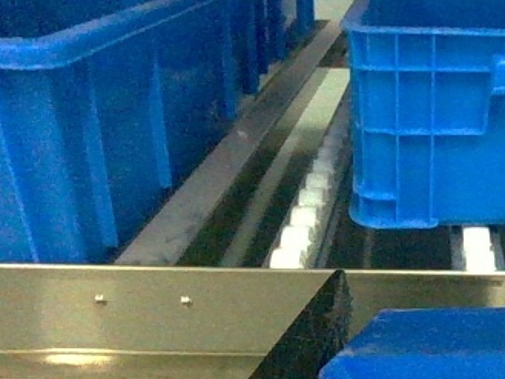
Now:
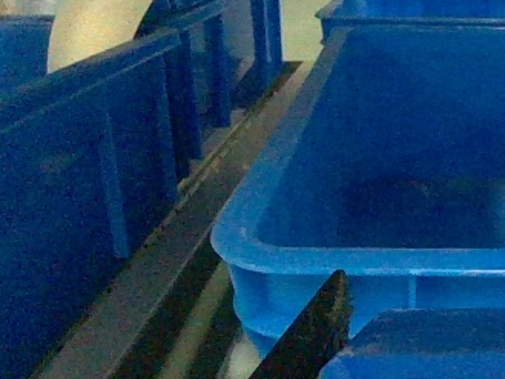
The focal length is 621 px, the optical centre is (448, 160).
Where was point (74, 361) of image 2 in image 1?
[224, 154]
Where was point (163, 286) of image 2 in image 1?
[266, 127]
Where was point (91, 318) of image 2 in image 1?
[226, 139]
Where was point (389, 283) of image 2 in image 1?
[424, 40]
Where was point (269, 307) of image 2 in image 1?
[368, 58]
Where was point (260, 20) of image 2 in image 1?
out of view
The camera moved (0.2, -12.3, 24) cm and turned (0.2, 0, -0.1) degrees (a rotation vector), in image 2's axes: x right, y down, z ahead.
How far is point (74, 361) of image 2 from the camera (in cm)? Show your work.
Same point in image 1: (224, 154)
Lens distortion: small
Corrected for the turn = (224, 154) rotated by (-0.2, 0, 0.1) degrees = (224, 156)
Shift in y = 156 - 361 = -205 px
Pixels from centre = 156 - 160 = -4 px
Depth = (focal length * move down - pixels from centre * move ahead) / shift = (621 * (-12.3) - (-4) * 24) / (-205) = (-7638.3 - (-96)) / (-205) = -7542.3 / (-205) = 36.8 cm
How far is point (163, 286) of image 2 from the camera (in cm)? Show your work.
Same point in image 1: (266, 127)
Lens distortion: small
Corrected for the turn = (266, 127) rotated by (-0.2, 0, 0.1) degrees = (266, 129)
Shift in y = 129 - 286 = -157 px
Pixels from centre = 129 - 160 = -31 px
Depth = (focal length * move down - pixels from centre * move ahead) / shift = (621 * (-12.3) - (-31) * 24) / (-157) = (-7638.3 - (-744)) / (-157) = -6894.3 / (-157) = 43.9 cm
